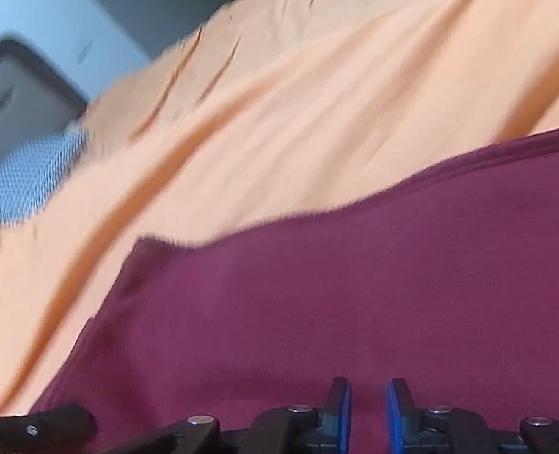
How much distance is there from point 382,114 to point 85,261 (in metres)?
0.363

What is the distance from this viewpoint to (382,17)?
1.361 ft

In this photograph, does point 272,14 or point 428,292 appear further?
point 272,14

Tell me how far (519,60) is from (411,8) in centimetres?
15.5

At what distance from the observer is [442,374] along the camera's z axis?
0.153 meters

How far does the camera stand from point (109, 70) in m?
2.325

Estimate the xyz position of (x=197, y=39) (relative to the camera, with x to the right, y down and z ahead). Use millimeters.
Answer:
(-281, -596, 1373)

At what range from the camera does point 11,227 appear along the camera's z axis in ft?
2.825

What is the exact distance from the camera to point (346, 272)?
0.693 ft

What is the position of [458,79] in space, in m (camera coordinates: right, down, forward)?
(0.122, -0.108, 0.299)

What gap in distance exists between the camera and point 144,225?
0.468m

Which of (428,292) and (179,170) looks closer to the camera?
(428,292)

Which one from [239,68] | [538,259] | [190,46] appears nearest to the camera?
[538,259]

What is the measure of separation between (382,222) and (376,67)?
0.660ft

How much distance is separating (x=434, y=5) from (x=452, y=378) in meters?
0.347

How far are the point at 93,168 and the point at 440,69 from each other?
55.2cm

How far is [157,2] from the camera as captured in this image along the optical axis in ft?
8.394

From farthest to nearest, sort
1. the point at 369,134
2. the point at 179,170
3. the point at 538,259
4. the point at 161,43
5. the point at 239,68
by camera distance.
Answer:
1. the point at 161,43
2. the point at 239,68
3. the point at 179,170
4. the point at 369,134
5. the point at 538,259

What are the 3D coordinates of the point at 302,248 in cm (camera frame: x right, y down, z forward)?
(1.1, 1.1, 23.4)

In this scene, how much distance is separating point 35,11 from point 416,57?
237.0cm

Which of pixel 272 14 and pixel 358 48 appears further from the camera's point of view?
pixel 272 14

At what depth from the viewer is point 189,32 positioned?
274.0 cm

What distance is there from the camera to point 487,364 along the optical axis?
0.481 feet
